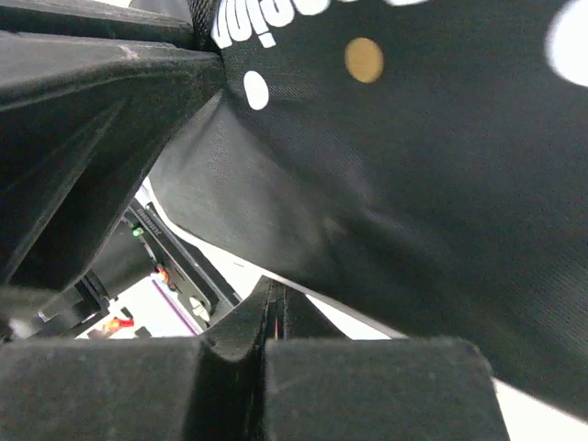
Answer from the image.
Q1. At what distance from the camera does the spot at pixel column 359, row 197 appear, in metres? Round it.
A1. 0.10 m

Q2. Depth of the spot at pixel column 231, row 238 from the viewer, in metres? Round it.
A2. 0.15 m

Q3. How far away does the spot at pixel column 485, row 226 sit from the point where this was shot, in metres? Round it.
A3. 0.08 m

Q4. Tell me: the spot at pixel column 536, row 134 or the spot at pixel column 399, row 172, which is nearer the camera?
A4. The spot at pixel column 536, row 134

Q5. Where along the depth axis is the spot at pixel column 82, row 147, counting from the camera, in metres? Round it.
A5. 0.08 m

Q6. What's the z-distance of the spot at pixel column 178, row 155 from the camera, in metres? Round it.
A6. 0.15 m

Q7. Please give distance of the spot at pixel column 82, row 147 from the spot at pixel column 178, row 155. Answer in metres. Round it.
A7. 0.07 m

